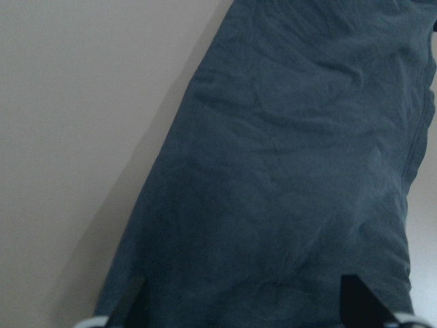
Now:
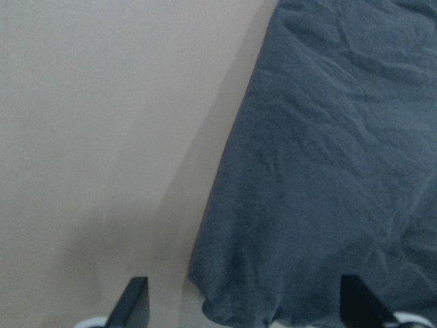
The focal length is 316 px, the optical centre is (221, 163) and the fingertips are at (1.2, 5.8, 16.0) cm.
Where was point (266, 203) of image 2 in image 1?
[164, 252]
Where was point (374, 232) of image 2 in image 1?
[263, 271]
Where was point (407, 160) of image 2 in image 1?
[307, 204]
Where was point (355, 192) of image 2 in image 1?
[249, 238]
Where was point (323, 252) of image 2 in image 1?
[216, 291]
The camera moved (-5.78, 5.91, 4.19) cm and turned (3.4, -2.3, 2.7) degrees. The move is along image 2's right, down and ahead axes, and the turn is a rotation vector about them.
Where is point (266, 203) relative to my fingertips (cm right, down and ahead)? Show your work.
Match in image 1: (164, 252)
Lens distortion: small
With the camera's turn undone = (164, 252) rotated by (-3.4, 2.3, -2.7) degrees = (181, 274)
Disparity in x = 181 - 266 = -85 px
Pixels from centre = 181 - 221 = -40 px
Depth = (focal length * move right - pixels from centre * move ahead) / disparity = (316 * (-5.78) - (-40) * 4.19) / (-85) = (-1826.48 - (-167.6)) / (-85) = -1658.88 / (-85) = 19.5 cm
Right of the camera = (x - centre x) * depth / focal length = (266 - 221) * 19.5 / 316 = 2.8 cm
Down from the camera = (y - centre y) * depth / focal length = (203 - 163) * 19.5 / 316 = 2.5 cm
Offset = (right, down, depth) - fingertips = (2.8, 2.5, 19.5) - (1.2, 5.8, 16.0) = (1.6, -3.3, 3.5) cm
Between the fingers? no
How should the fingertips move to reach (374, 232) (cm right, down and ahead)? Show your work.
Match in image 1: (263, 271)
Lens distortion: small
With the camera's turn undone = (263, 271) rotated by (-3.4, 2.3, -2.7) degrees = (283, 291)
Disparity in x = 283 - 374 = -91 px
Pixels from centre = 283 - 221 = 62 px
Depth = (focal length * move right - pixels from centre * move ahead) / disparity = (316 * (-5.78) - 62 * 4.19) / (-91) = (-1826.48 - 259.78) / (-91) = -2086.26 / (-91) = 22.9 cm
Right of the camera = (x - centre x) * depth / focal length = (374 - 221) * 22.9 / 316 = 11.1 cm
Down from the camera = (y - centre y) * depth / focal length = (232 - 163) * 22.9 / 316 = 5.0 cm
Offset = (right, down, depth) - fingertips = (11.1, 5.0, 22.9) - (1.2, 5.8, 16.0) = (9.9, -0.8, 6.9) cm
Between the fingers? no
